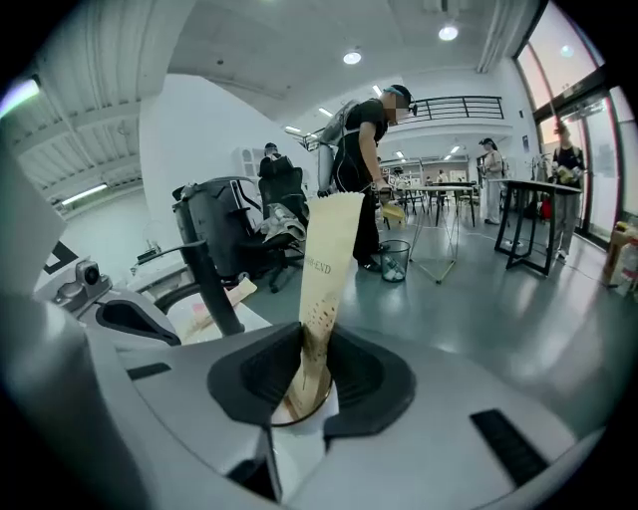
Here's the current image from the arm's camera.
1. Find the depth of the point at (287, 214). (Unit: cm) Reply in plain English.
The point at (287, 214) lies at roughly 137.3 centimeters from the camera.
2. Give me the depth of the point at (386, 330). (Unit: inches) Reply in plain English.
The camera sees the point at (386, 330) at a depth of 27.9 inches.
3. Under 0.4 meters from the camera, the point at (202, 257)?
yes
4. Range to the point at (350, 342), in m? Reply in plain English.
From the lens, the point at (350, 342) is about 0.076 meters away.
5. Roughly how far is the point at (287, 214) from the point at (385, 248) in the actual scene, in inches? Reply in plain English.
A straight line from the point at (287, 214) to the point at (385, 248) would be 35.6 inches long.
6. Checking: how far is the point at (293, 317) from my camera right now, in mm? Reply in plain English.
In camera coordinates, the point at (293, 317) has a depth of 928 millimeters.
